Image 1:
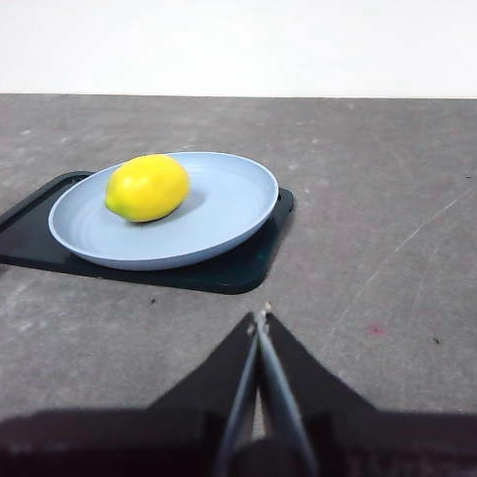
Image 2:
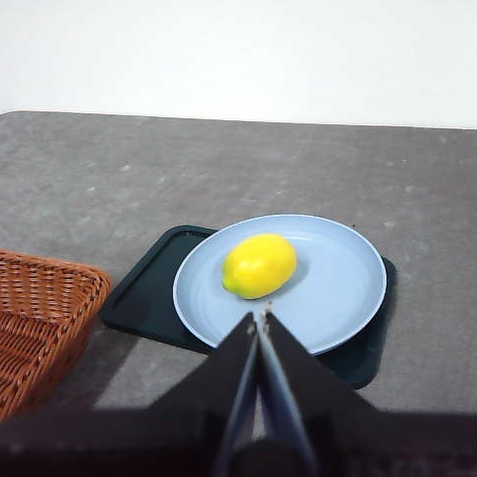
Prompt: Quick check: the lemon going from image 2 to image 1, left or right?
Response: Left

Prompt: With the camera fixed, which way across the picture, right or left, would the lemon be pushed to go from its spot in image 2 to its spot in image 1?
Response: Left

